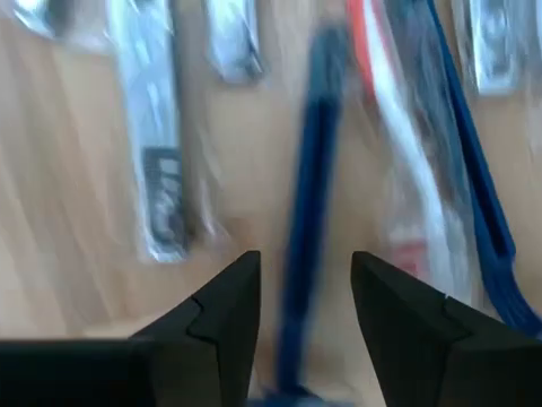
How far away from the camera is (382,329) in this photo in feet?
0.27

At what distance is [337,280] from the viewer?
11.3cm

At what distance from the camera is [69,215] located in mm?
117

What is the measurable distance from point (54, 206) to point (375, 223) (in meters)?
0.10

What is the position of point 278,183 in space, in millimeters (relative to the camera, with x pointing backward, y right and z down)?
(-110, 2, -6)

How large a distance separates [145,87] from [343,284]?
0.08 m

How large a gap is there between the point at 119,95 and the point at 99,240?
0.05 metres

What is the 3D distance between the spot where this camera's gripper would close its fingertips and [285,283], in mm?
10

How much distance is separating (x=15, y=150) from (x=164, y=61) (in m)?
0.06

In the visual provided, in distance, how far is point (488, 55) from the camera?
0.10 meters

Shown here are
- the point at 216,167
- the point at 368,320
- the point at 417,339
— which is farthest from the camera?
the point at 216,167

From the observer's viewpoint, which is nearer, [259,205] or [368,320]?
[368,320]

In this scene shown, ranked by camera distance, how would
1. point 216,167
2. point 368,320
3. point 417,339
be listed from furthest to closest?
1. point 216,167
2. point 368,320
3. point 417,339

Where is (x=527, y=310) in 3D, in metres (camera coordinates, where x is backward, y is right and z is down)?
(-0.109, 0.078, 0.032)

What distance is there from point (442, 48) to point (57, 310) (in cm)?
14.3

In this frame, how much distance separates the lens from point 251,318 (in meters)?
0.09

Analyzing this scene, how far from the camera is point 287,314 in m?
0.12

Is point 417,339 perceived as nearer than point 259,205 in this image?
Yes

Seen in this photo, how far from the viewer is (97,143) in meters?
0.11

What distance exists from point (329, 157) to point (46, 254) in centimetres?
9.6

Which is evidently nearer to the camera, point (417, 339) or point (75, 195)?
point (417, 339)

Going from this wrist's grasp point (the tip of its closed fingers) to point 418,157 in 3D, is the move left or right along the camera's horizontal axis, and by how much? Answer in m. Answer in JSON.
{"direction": "right", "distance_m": 0.030}

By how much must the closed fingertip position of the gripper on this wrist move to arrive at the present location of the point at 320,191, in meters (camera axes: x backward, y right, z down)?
(0.000, 0.003, -0.024)

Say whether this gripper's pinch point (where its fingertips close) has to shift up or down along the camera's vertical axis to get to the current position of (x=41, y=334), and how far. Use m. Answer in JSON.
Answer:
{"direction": "down", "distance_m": 0.024}

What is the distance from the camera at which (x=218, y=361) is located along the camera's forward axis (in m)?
0.06

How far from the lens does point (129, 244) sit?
11.6cm

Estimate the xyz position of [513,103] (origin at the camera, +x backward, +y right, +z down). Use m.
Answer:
(-0.102, 0.068, -0.028)
